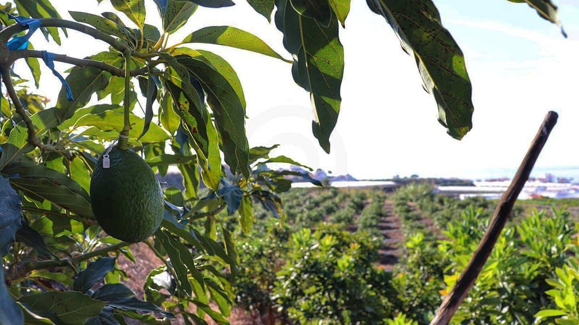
> To grasp the green avocado at pixel [126, 196], what opening width is needed? Report lengths in cm. Round it.
I'd put it at 8 cm.
> What's the span of the fruit stem at pixel [126, 102] along its longest direction? Report lengths in cm. Round it.
Around 11 cm, longest side.
